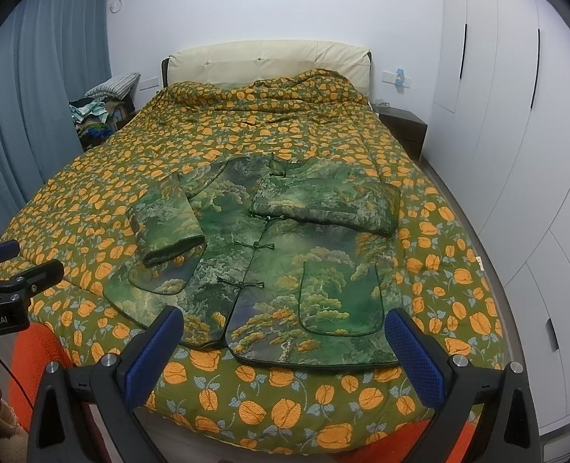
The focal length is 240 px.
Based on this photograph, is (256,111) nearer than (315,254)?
No

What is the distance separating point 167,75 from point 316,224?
2025mm

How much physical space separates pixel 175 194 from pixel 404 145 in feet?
5.418

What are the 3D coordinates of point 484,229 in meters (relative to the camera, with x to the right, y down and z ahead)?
(1.230, -0.026, 1.083)

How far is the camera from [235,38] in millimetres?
1416

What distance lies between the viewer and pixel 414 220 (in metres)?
0.530

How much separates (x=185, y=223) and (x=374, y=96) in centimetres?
188.7

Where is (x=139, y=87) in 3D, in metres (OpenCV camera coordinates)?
(-1.441, -1.462, 1.719)

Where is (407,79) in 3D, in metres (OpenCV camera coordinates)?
(1.037, -1.295, 1.509)

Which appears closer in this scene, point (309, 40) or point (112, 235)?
point (112, 235)

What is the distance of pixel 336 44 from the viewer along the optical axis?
4.379 feet

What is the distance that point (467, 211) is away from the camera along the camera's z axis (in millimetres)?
1271

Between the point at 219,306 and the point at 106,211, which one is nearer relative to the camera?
the point at 219,306

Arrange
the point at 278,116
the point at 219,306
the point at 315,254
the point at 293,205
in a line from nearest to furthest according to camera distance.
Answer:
the point at 219,306 → the point at 315,254 → the point at 293,205 → the point at 278,116

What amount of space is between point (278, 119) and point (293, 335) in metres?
1.142

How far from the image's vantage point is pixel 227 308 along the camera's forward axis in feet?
1.177

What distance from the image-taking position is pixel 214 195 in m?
0.592

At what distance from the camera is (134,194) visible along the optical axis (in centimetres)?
63.5

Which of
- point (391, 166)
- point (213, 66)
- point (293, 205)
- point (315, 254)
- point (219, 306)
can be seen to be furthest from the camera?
point (213, 66)

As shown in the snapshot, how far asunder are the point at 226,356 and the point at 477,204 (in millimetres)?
1620

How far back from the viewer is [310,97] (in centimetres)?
134.7

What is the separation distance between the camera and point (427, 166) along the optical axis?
1759 mm

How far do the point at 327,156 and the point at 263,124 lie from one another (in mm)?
469
